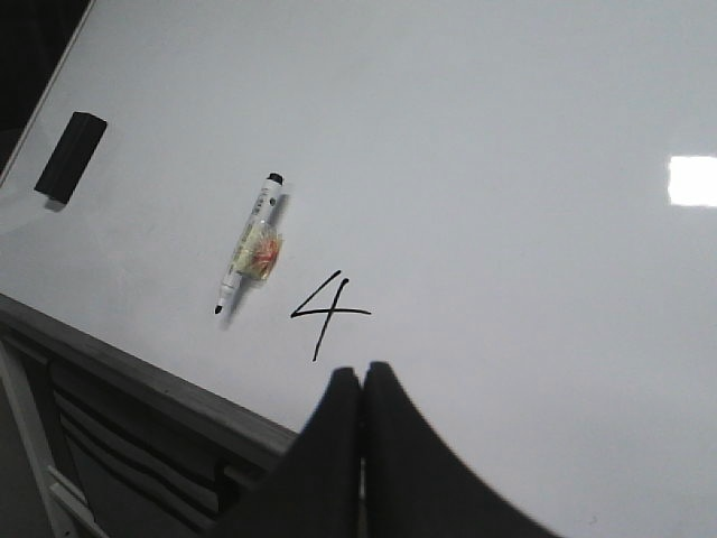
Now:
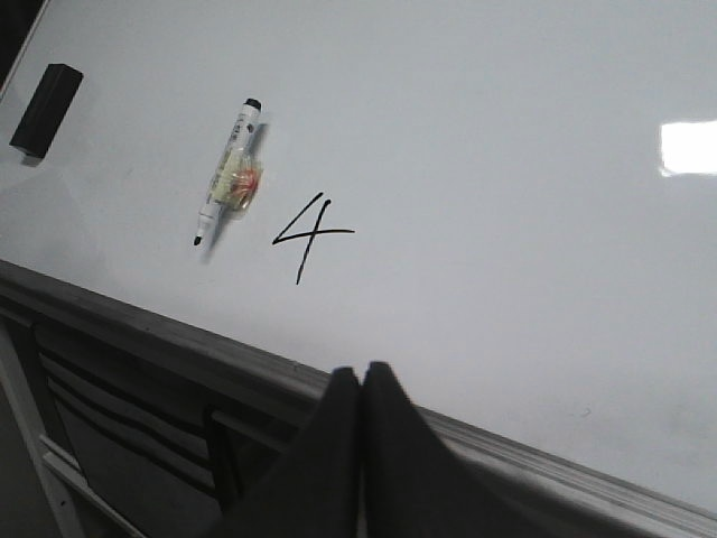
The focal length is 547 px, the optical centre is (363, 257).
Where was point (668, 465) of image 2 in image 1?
out of view
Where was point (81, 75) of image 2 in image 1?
[105, 124]
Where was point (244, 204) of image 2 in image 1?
[264, 275]
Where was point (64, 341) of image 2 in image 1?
[79, 382]
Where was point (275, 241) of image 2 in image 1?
[293, 314]
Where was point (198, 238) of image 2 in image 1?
[219, 307]
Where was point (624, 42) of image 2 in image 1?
[633, 155]
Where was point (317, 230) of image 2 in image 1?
[335, 308]
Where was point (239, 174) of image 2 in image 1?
[260, 245]
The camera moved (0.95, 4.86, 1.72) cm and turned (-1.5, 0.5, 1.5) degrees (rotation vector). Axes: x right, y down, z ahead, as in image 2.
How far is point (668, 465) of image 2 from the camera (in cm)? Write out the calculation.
Match in image 1: out of view, so can't triangulate
Estimated depth ~ 24.3 cm
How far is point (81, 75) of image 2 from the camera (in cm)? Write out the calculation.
Match in image 1: (105, 124)
Lens distortion: small
With the camera's turn undone = (105, 124) rotated by (1.5, -0.5, -1.5) degrees = (94, 115)
Disparity in y = 115 - 75 = 40 px
Pixels from centre = 115 - 257 = -142 px
Depth = (focal length * move down - pixels from centre * move ahead) / disparity = (547 * 4.86 - (-142) * 1.72) / 40 = (2658.42 - (-244.24)) / 40 = 2902.66 / 40 = 72.6 cm
